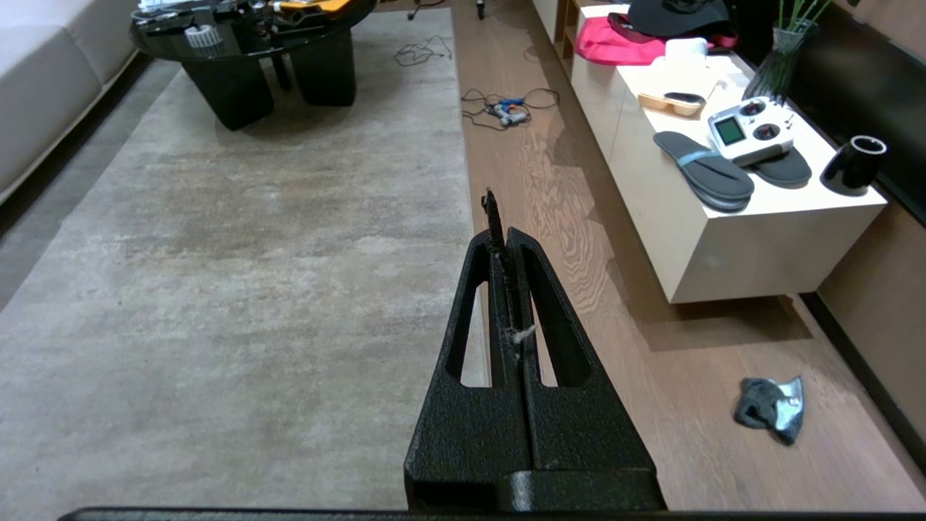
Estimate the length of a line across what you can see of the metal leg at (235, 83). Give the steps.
Real size ≈ 24.5 cm
Opposite edges: (205, 98), (262, 70)
Size in the image = √((262 - 205)² + (98 - 70)²) = 64 px
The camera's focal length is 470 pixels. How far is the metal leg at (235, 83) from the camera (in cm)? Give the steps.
Depth = focal length × real size / size in the image = 470 × 24.5 / 64 = 179.9 cm
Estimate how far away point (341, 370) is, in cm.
118.3
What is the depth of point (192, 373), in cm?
119.1
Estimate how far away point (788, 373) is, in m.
1.12
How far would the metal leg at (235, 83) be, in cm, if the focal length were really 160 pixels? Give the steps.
Depth = focal length × real size / size in the image = 160 × 24.5 / 64 = 61.2 cm
